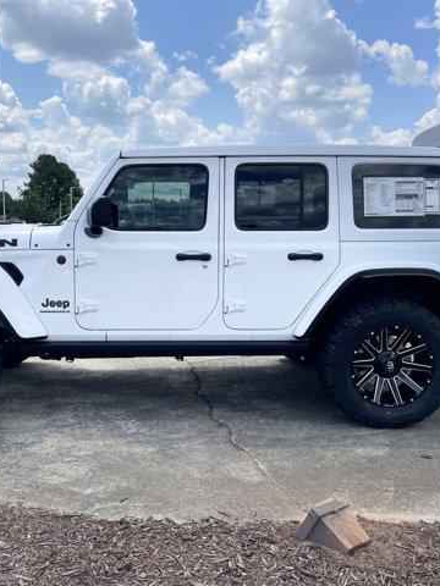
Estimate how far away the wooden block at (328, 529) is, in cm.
283.0
